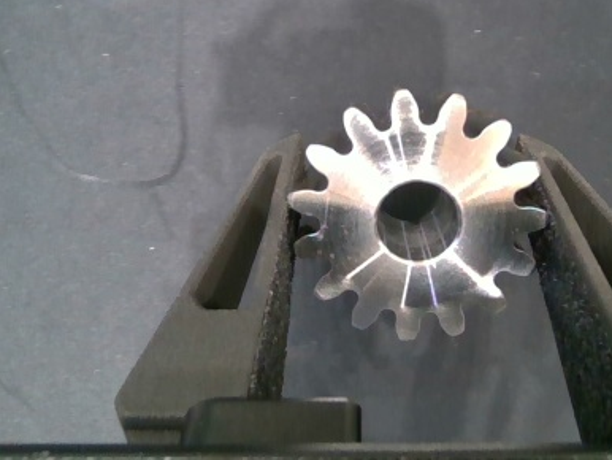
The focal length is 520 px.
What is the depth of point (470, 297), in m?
0.099
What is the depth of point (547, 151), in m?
0.107
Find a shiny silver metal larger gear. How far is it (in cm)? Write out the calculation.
Position in the image: (408, 264)
Edges: (400, 91), (433, 313)
Apparent size = sqrt((433 - 400)**2 + (313 - 91)**2) = 224 px
True size ~ 4.3 cm
Depth = focal length * true size / apparent size = 520 * 4.3 / 224 = 10.0 cm
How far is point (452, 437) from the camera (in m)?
0.164
